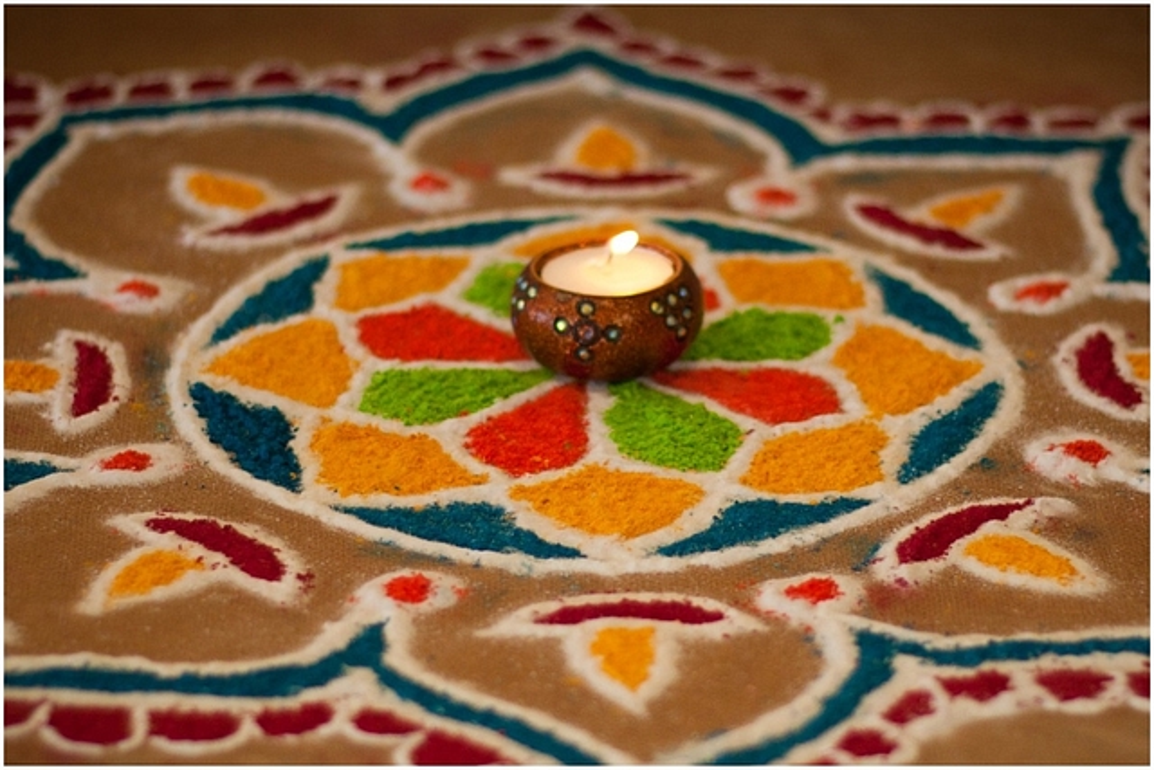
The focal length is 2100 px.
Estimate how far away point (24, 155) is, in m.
0.819
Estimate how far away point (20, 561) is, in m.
0.600
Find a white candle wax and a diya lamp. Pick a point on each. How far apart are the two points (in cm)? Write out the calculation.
White candle wax: at (608, 271), depth: about 66.7 cm
Diya lamp: at (606, 309), depth: about 65.1 cm
Difference across the image: about 1.3 cm
Depth difference = 66.7 - 65.1 = 1.6 cm
Straight-line distance = sqrt(difference across the image^2 + depth difference^2) = sqrt(1.3^2 + 1.6^2) = 2.1 cm
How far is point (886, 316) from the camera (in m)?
0.718
